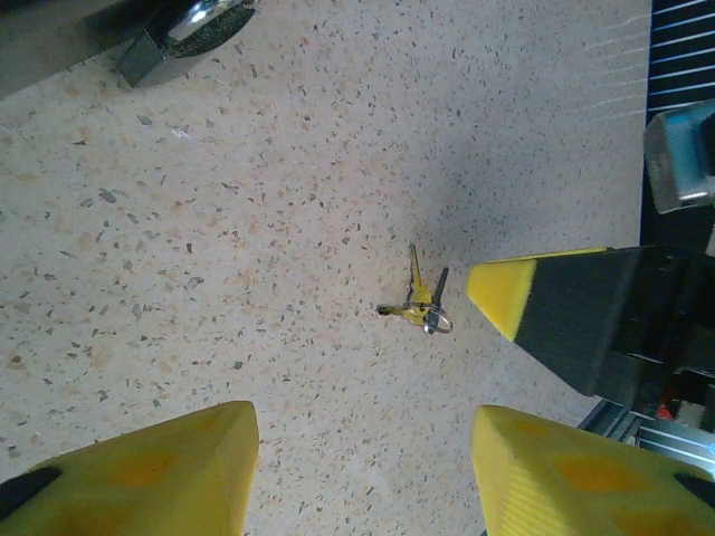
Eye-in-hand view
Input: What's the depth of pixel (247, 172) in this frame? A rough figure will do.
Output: 16 centimetres.
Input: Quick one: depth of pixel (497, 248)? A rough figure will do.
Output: 29 centimetres.
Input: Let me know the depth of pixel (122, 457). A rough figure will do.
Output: 7 centimetres.
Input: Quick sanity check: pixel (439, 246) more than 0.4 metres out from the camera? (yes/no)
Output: No.
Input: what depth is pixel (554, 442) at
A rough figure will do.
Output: 7 centimetres.
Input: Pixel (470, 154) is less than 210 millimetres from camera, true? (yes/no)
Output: No.
